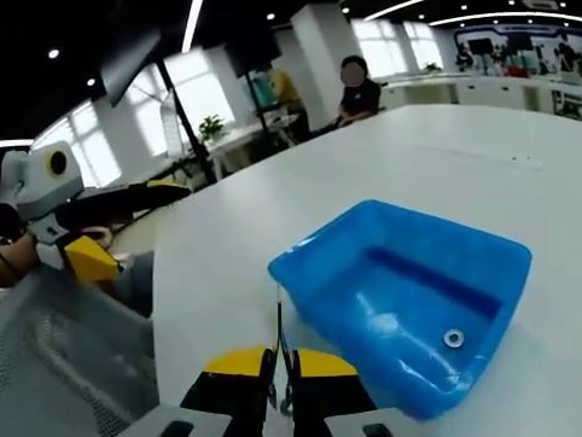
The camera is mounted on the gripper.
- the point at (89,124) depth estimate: 2.91 metres
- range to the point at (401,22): 4.21 metres
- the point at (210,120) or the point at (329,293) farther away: the point at (210,120)
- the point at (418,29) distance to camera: 4.42 metres
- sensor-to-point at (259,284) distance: 0.27 metres
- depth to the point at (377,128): 0.75 metres
